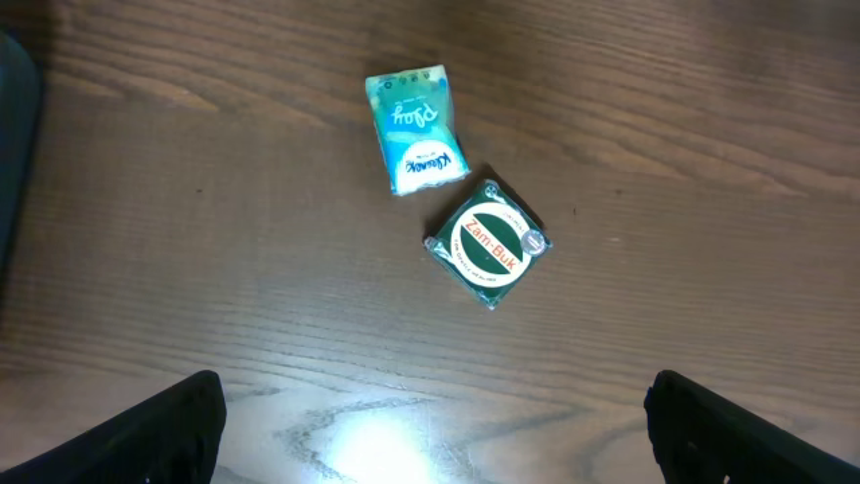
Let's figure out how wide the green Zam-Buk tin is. 6.1 cm
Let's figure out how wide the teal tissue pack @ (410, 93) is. 4.9 cm
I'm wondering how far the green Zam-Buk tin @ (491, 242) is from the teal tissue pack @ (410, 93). 10.9 cm
